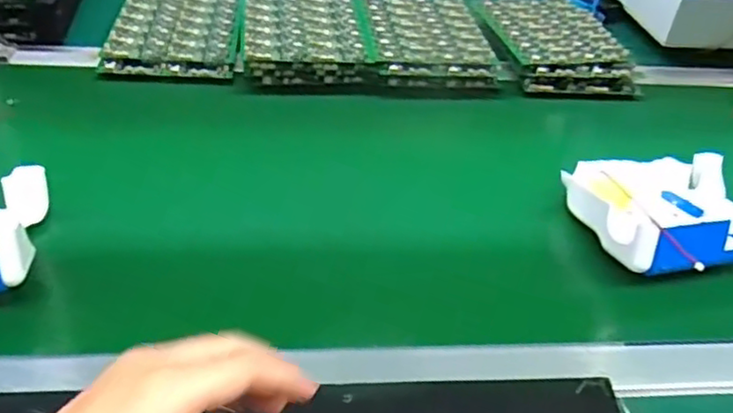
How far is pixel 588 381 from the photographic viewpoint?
1.587 feet

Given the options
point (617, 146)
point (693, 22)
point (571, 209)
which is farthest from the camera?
point (617, 146)

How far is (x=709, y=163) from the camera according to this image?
0.668 m

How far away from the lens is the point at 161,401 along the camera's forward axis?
0.819 feet

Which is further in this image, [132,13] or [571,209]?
[132,13]

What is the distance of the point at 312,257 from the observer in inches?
46.30

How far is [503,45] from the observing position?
2.681ft

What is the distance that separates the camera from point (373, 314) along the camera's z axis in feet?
3.988

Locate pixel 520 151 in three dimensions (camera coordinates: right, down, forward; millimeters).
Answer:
(283, -101, 1190)

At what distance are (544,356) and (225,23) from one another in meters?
0.578

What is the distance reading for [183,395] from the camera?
0.255 metres

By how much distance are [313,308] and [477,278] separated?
0.316m

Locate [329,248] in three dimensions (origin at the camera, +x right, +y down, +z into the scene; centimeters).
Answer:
(-6.9, 7.7, 118.6)

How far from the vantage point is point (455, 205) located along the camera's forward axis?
1.217 meters

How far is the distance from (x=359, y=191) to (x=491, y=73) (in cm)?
45.9

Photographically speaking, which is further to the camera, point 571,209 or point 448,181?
point 448,181

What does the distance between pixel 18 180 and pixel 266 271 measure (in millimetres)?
627

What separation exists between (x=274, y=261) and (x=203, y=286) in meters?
0.131

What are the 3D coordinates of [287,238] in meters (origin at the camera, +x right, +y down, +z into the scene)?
(-0.142, 0.058, 1.155)

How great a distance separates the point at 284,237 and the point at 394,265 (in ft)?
0.712

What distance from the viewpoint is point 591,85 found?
800 millimetres

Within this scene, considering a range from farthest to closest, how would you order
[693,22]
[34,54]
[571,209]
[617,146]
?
[617,146]
[693,22]
[34,54]
[571,209]
